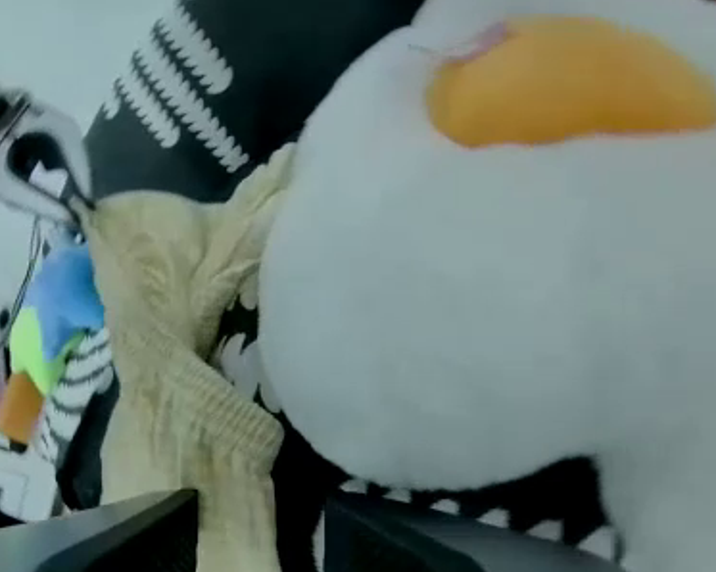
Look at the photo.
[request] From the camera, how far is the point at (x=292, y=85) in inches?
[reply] 14.0
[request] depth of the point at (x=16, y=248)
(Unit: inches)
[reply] 26.4
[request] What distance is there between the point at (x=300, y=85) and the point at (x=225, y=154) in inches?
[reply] 6.5
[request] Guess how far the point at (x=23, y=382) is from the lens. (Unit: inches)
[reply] 19.3
